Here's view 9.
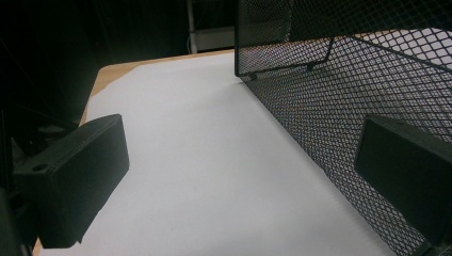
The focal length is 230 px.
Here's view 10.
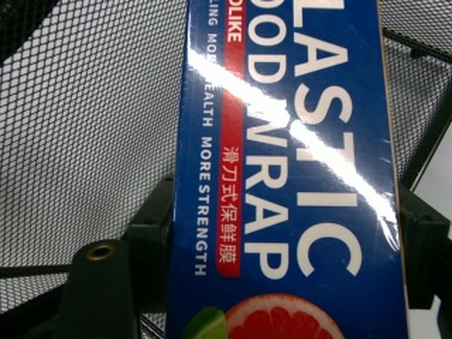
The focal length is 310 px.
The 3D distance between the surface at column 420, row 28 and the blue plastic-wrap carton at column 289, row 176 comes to 238 mm.
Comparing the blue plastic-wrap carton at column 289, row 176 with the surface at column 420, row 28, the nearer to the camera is the blue plastic-wrap carton at column 289, row 176.
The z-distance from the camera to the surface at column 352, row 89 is 62 mm.
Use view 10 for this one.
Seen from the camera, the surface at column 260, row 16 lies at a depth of 67 mm.
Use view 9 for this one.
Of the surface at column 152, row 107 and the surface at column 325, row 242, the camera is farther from the surface at column 152, row 107.
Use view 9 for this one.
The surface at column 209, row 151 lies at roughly 242 mm from the camera.
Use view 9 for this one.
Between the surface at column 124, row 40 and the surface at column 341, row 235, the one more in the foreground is the surface at column 341, row 235.
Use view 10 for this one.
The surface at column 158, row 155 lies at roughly 271 mm from the camera.
